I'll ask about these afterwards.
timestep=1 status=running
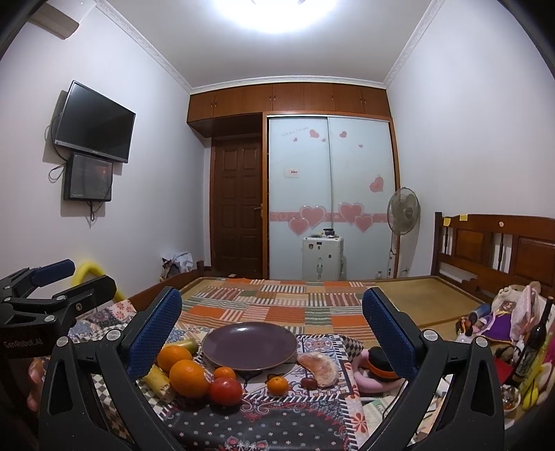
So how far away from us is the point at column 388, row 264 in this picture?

2.10m

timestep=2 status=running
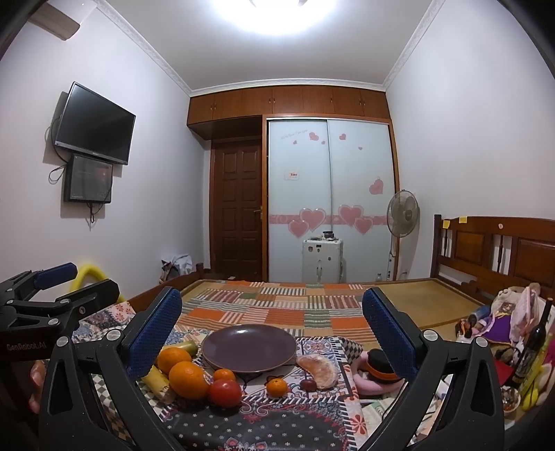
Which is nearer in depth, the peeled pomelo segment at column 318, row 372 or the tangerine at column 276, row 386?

the tangerine

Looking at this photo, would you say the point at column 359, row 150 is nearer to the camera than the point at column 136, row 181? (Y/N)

N

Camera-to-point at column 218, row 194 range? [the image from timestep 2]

3.07m

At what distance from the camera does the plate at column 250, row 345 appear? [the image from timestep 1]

0.41m

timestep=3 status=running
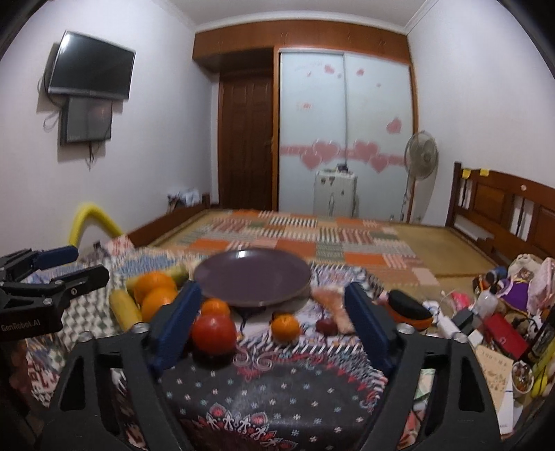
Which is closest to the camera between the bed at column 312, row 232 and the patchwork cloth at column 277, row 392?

the patchwork cloth

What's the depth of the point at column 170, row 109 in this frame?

1.76m

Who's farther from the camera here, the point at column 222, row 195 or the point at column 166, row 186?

the point at column 222, row 195

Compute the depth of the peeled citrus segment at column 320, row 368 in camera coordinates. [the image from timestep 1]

0.32m

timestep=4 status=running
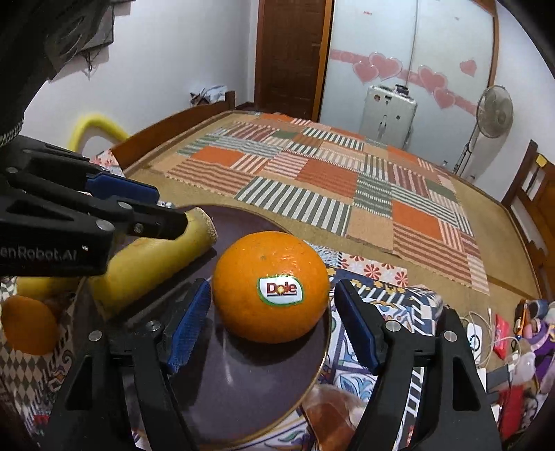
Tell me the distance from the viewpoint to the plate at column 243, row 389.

0.10m

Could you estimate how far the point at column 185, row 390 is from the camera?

0.10m

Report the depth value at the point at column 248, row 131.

0.90m

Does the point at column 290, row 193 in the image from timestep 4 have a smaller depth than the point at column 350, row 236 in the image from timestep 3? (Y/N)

Y

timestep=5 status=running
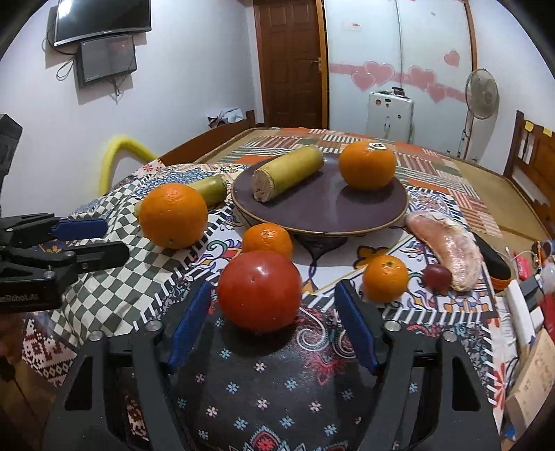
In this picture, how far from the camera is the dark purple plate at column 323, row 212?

0.21m

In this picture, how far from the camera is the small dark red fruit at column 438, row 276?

0.13m

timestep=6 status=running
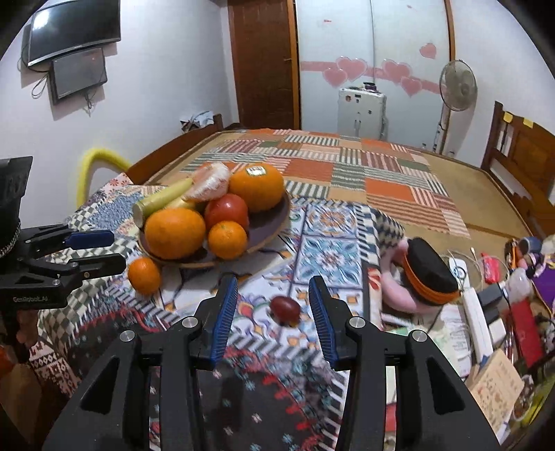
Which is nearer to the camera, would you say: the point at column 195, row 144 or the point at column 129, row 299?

the point at column 129, row 299

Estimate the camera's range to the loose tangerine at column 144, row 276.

0.17m

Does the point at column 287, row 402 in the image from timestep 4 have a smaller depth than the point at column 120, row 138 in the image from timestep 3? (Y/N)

Y

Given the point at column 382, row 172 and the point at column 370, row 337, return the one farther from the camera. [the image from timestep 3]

the point at column 382, row 172

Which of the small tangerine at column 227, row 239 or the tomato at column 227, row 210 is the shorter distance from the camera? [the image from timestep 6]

the small tangerine

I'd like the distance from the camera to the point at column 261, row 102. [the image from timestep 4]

2.42m

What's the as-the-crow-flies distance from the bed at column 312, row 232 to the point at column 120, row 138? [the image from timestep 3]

1.54m

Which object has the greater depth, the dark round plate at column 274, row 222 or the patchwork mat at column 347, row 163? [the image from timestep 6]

the patchwork mat

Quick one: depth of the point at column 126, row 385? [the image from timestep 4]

0.09m

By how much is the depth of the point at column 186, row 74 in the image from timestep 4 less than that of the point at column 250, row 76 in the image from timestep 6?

0.88m

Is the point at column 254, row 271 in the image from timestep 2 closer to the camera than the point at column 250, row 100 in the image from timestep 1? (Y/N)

N

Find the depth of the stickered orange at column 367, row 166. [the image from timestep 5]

0.20m

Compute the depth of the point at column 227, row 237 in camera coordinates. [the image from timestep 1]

3.08m

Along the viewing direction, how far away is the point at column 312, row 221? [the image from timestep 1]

2.31m

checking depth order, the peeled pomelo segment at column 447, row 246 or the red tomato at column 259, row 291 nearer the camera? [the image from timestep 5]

the red tomato

